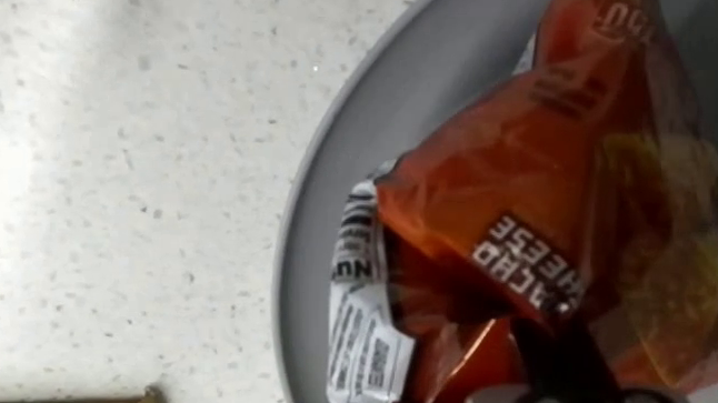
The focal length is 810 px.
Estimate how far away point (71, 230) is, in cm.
25.5
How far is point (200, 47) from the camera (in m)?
0.231
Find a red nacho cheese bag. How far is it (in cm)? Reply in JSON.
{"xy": [559, 212], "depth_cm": 14.7}
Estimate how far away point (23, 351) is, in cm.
27.5
